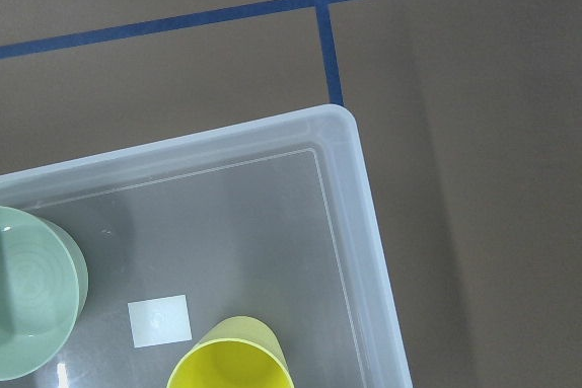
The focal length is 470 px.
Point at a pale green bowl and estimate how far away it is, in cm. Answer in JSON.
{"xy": [10, 277], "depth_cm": 35.9}
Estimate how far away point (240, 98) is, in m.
0.36
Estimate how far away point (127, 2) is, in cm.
36.3
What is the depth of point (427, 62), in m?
0.35
